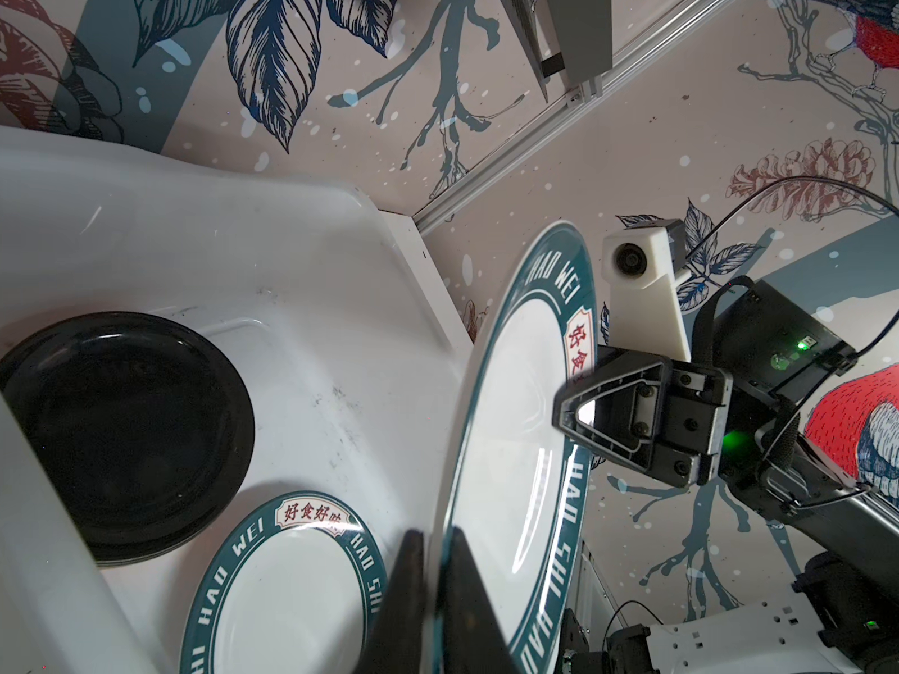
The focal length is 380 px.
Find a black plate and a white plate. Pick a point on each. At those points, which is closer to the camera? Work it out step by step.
Black plate: pixel (128, 401), depth ≈ 25.3 cm
White plate: pixel (286, 605), depth ≈ 30.0 cm
Comparison: 25.3 < 30.0
Answer: black plate
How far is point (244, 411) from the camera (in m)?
0.307
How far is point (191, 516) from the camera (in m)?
0.248
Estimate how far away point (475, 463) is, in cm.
14.0
